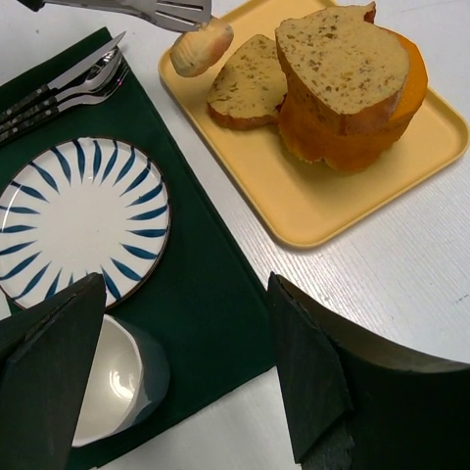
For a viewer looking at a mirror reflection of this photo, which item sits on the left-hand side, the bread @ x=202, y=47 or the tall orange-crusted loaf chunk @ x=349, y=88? The tall orange-crusted loaf chunk.
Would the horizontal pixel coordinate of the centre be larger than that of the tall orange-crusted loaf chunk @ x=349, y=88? No.
